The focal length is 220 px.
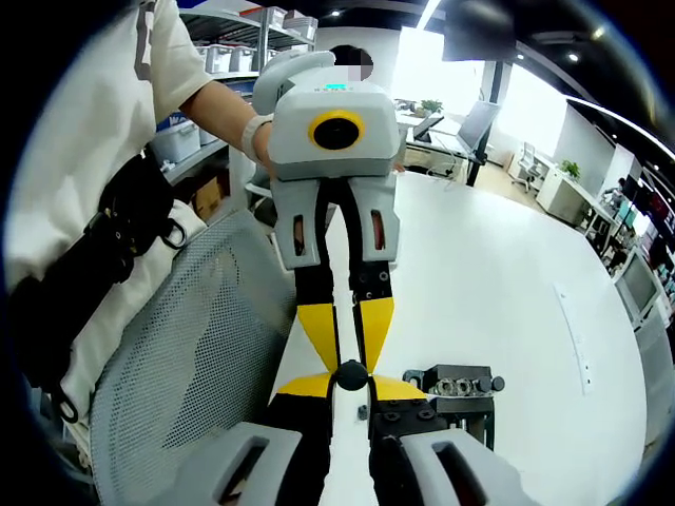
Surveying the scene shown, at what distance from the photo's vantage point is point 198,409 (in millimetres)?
170

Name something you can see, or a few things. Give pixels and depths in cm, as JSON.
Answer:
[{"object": "small dark rubber stopper", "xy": [350, 373], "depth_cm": 11.2}]

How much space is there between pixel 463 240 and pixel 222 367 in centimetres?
51.8

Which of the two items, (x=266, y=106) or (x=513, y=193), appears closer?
(x=266, y=106)

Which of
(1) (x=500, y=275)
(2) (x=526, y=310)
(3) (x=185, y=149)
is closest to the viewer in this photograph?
(2) (x=526, y=310)

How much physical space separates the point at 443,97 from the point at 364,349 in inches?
185.54

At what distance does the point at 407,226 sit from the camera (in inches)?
19.05

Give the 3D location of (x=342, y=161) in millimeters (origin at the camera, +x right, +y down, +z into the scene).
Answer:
(-3, -61, 119)

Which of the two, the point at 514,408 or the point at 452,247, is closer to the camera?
the point at 514,408

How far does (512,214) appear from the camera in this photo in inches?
23.98

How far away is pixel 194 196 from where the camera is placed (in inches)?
46.93

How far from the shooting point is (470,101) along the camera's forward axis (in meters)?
2.873

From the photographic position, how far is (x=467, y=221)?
0.526m

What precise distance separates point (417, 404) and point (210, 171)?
1872mm

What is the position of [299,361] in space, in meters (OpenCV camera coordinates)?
(-0.062, 0.120, 0.268)

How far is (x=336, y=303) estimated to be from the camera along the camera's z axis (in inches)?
13.14

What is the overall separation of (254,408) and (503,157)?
542.1 cm

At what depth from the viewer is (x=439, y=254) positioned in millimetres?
427
